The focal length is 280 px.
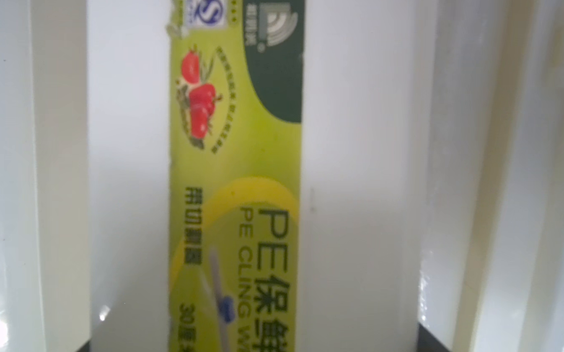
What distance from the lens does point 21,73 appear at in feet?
0.394

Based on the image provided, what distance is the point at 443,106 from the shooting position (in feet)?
0.403

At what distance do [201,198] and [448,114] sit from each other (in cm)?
11.1

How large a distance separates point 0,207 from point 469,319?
0.220 meters

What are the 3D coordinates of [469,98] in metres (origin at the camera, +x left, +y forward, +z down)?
(-0.078, 0.122, -0.031)

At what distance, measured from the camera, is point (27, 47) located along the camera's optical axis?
119 mm

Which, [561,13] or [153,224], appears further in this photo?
[561,13]

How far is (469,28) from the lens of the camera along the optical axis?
0.391 feet

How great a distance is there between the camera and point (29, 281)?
0.132 metres

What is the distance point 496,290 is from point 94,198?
0.508 ft

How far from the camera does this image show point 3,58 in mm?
117

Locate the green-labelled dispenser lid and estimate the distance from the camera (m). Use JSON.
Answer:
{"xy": [236, 144], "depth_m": 0.058}

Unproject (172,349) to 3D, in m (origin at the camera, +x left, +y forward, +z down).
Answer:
(0.026, 0.065, 0.038)

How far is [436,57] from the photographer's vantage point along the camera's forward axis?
12.0cm

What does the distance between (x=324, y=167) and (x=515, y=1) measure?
11.9 centimetres

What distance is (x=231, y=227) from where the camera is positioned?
0.060 metres

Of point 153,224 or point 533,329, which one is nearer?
point 153,224
